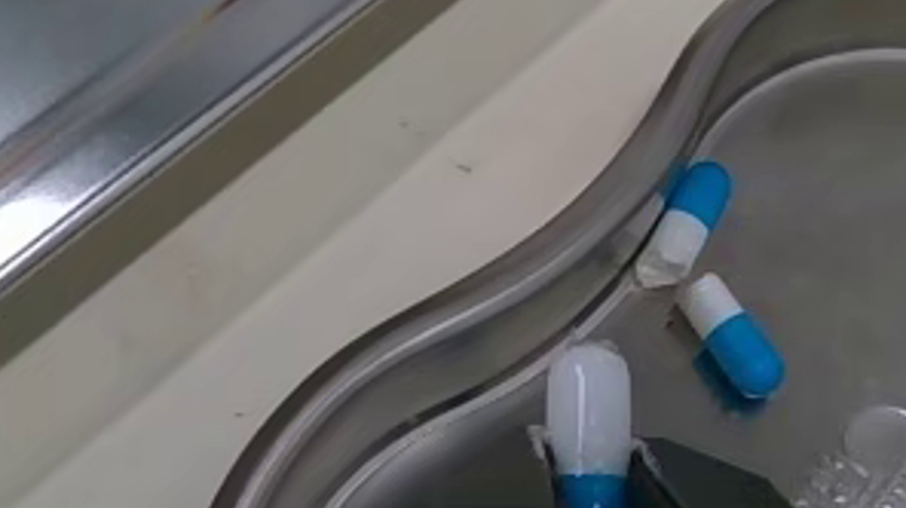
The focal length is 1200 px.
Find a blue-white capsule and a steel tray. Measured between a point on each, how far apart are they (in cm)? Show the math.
Blue-white capsule: pixel (696, 200), depth ≈ 17.0 cm
Steel tray: pixel (1, 32), depth ≈ 18.3 cm
Gap across the image ≈ 10.8 cm
Depth gap = 18.3 - 17.0 = 1.3 cm
Total distance = √(gap across the image² + depth gap²) = √(10.8² + 1.3²) = 10.9 cm
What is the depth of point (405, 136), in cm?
18.2
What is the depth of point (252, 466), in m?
0.13
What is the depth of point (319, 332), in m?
0.17
